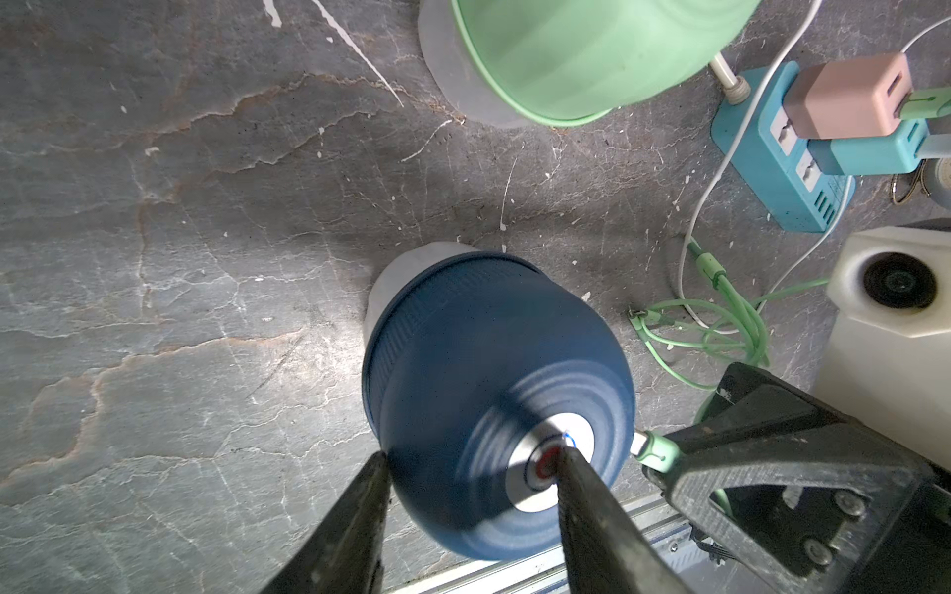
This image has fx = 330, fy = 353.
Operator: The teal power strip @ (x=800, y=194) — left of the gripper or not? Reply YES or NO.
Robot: NO.
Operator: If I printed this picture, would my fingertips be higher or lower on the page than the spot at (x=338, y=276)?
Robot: Lower.
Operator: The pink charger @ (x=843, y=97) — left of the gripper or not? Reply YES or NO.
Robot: NO.
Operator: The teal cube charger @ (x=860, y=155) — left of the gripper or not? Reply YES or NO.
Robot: NO.
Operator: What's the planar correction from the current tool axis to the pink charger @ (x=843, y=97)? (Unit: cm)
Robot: 22.1 centimeters right, 9.1 centimeters up.
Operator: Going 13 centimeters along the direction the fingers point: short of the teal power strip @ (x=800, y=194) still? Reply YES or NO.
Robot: YES.
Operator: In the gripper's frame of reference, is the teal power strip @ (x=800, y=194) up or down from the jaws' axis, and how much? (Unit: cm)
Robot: 2.9 centimeters up.
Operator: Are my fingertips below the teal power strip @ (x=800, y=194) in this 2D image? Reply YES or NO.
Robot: YES.
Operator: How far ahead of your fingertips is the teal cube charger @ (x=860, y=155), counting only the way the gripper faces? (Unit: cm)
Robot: 17.8 centimeters.
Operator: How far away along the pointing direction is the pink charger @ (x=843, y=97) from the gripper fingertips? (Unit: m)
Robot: 0.161 meters.
